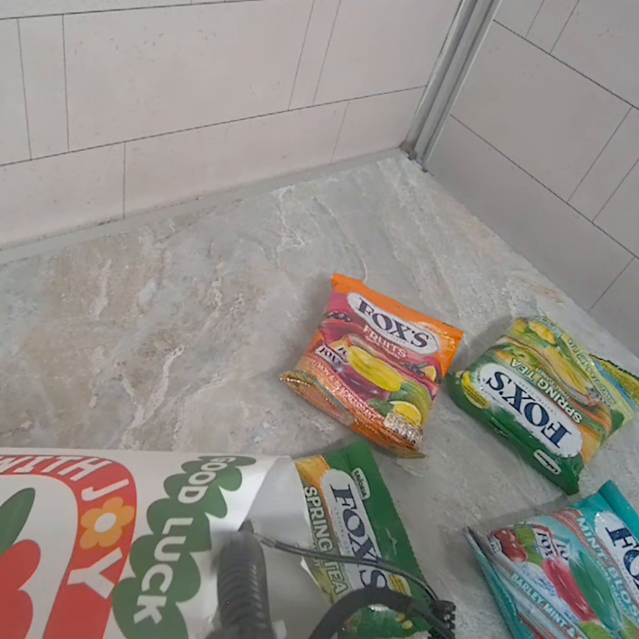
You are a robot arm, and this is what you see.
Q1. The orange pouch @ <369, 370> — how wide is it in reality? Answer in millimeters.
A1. 120 mm

